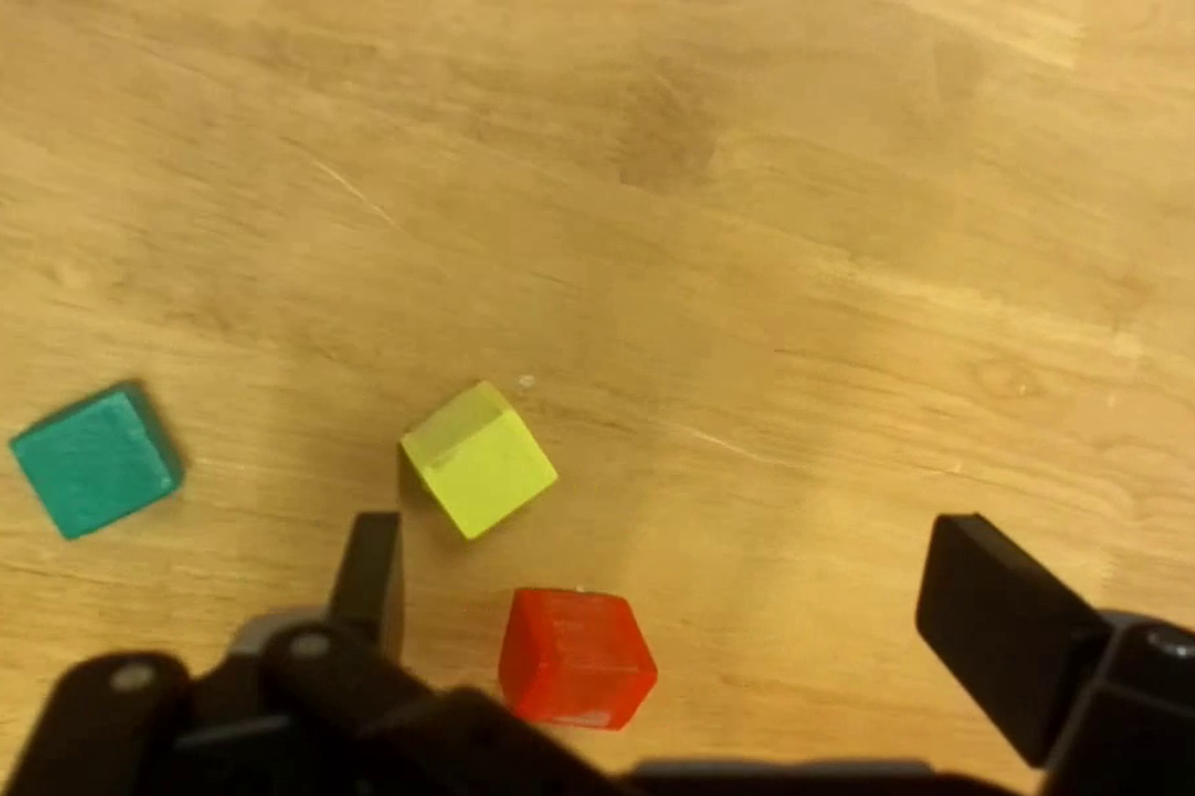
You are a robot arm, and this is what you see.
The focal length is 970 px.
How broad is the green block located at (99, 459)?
3.7 cm
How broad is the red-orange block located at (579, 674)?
4.9 cm
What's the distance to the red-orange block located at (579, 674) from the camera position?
27.9 cm
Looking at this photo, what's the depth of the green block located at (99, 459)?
25.8 cm
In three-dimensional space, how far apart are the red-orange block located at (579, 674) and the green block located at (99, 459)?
14.5 cm
